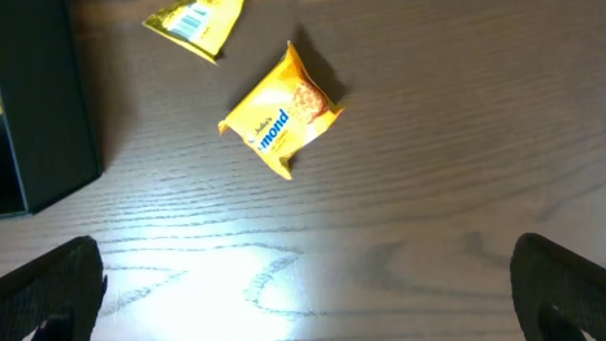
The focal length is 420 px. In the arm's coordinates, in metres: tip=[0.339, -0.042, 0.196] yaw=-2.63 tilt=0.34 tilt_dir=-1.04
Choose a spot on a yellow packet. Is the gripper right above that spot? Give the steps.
Yellow packet: at (285, 113)
Going straight down, the gripper lands at: (303, 139)
Error right in the picture ≈ -0.012 m
Error up in the picture ≈ 0.017 m
Picture right, in the arm's axes = (cos(yaw), sin(yaw)) = (cos(-2.63), sin(-2.63)) = (-0.872, -0.490)
Picture up, in the arm's axes = (-sin(yaw), cos(yaw)) = (0.490, -0.872)
Move = error right · picture right + error up · picture up = -0.012 · (-0.872, -0.490) + 0.017 · (0.490, -0.872) = (0.019, -0.009) m
Goal = tip + move = (0.339, -0.042) + (0.019, -0.009) = (0.358, -0.051) m
Distance to move = √(0.019² + (-0.009)²) = 0.021 m
Lined up (within 0.02 m)? 0.021 ≥ 0.02, so no
